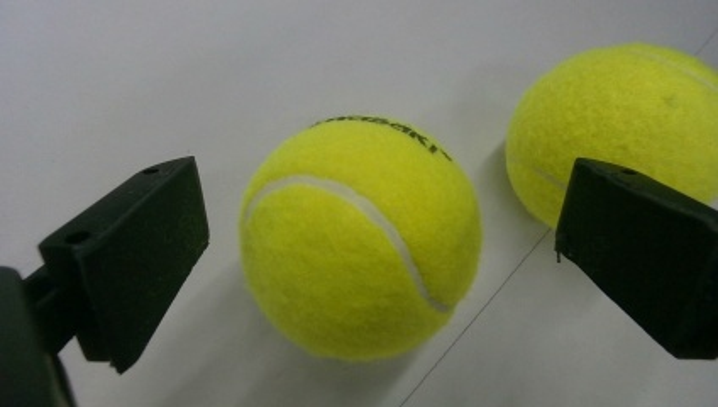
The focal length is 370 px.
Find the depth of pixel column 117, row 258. 6.2 cm
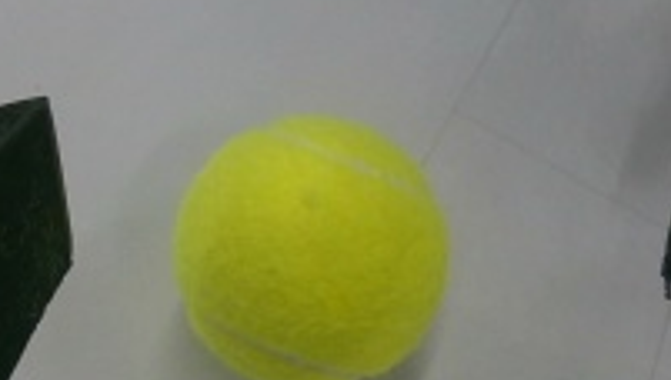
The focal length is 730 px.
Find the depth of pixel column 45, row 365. 18.1 cm
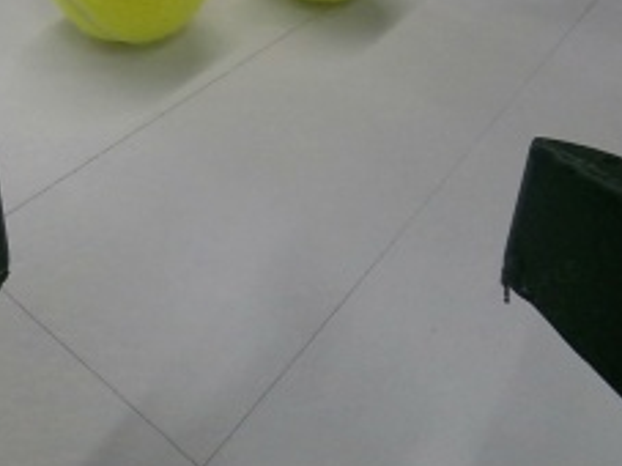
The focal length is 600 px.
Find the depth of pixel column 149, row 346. 14.2 cm
